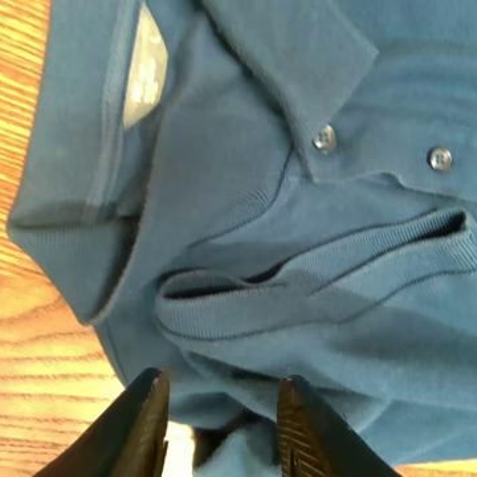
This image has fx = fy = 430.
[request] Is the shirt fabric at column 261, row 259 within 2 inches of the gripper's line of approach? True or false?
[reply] True
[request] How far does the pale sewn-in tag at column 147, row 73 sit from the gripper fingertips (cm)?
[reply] Distance is 13.6 centimeters.
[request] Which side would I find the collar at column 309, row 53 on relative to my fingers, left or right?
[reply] Right for the collar at column 309, row 53.
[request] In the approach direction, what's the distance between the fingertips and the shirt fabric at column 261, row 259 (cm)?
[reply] Still 10.5 centimeters.
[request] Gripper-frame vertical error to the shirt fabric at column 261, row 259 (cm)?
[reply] Shift 2.4 centimeters down.
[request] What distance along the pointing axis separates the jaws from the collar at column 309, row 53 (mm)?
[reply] 124 millimeters along the approach axis.
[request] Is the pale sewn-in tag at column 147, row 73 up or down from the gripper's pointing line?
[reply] The gripper should go up.
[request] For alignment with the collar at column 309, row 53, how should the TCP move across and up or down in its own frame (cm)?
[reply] It's 3.5 centimeters right and 6.3 centimeters up in the gripper's frame.
